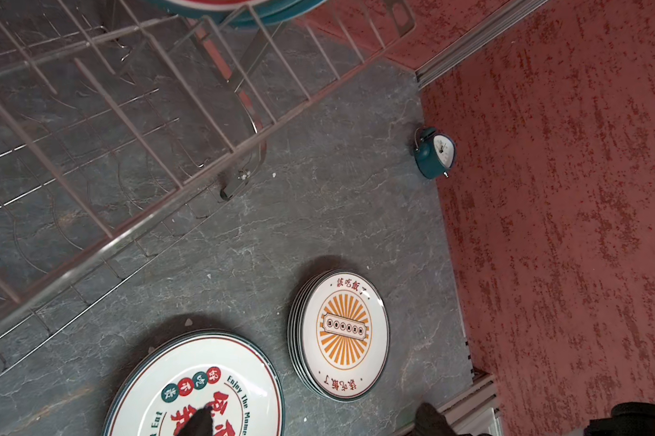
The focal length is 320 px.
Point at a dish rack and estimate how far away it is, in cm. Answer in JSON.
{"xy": [72, 118], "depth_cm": 36.4}
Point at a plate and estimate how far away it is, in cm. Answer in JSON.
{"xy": [211, 368], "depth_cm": 38.7}
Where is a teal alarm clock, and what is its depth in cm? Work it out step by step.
Location: (433, 152)
Edges: (414, 152), (455, 152)
Size in pixels = 455 - 414 = 41 px
Actual size ≈ 9.5 cm
Depth = focal length × actual size / size in pixels = 320 × 9.5 / 41 = 74.1 cm
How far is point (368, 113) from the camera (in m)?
0.676
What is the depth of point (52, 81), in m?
0.360
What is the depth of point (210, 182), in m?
0.446
